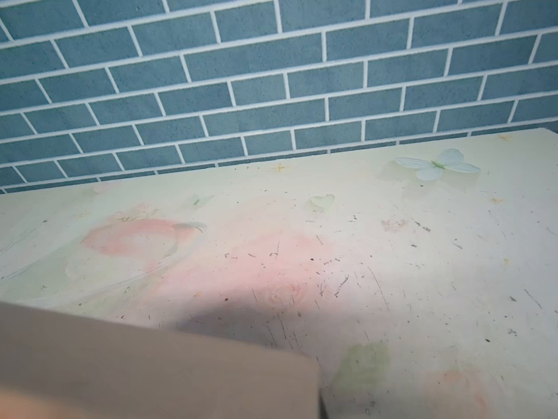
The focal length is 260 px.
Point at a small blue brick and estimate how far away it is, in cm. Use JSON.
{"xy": [341, 78], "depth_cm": 41.8}
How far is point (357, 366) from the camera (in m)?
0.19
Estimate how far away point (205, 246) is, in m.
0.32
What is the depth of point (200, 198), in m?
0.41
